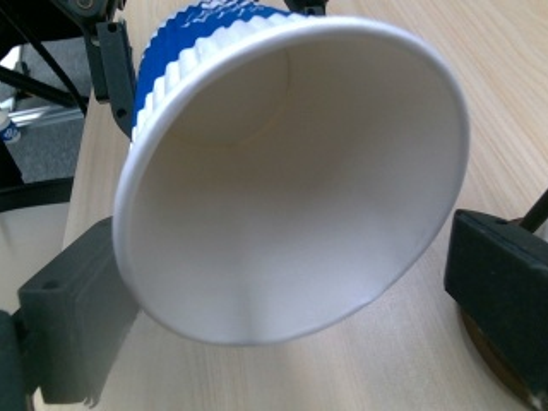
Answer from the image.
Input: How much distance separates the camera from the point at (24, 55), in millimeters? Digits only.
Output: 1409
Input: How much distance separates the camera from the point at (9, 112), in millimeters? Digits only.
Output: 1223
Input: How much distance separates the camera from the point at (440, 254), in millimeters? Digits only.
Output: 210
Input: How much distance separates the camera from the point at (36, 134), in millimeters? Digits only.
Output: 1236
